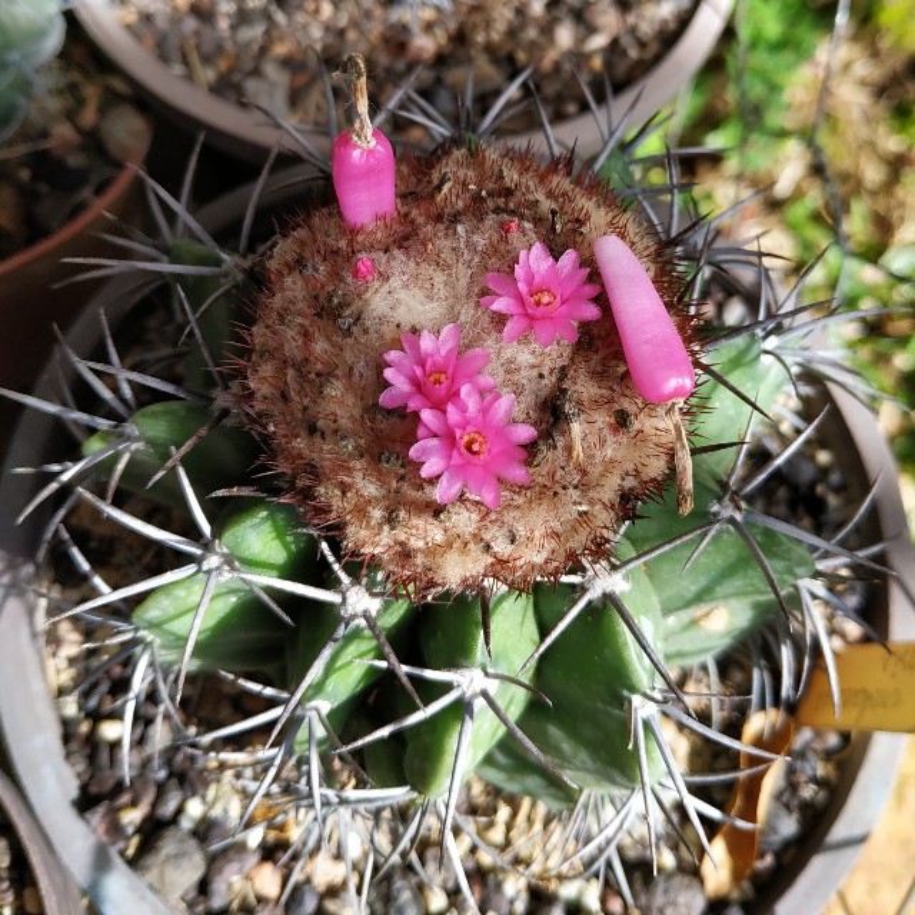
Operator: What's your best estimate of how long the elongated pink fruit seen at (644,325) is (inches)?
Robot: 1.1
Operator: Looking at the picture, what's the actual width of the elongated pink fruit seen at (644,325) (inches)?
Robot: 0.3
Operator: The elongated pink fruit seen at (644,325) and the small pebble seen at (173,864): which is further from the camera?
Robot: small pebble
